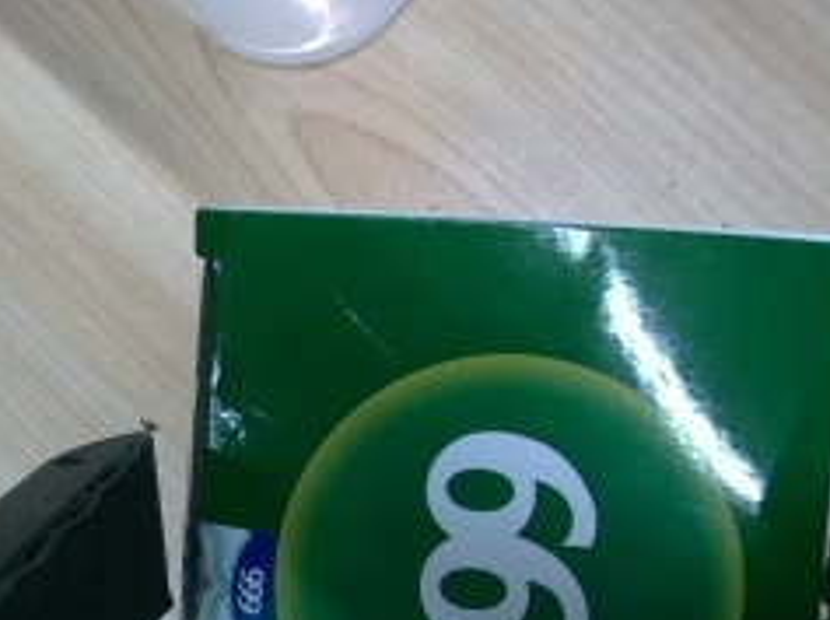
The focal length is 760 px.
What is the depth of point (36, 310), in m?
0.169
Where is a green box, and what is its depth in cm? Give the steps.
Pixel: (516, 404)
Edge pixels: (195, 522), (821, 542)
Size in the image = √((821 - 195)² + (542 - 522)²) = 626 px
True size ≈ 7.0 cm
Depth = focal length × true size / size in the image = 760 × 7.0 / 626 = 8.5 cm
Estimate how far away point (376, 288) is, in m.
0.086
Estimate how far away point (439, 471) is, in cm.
8.6
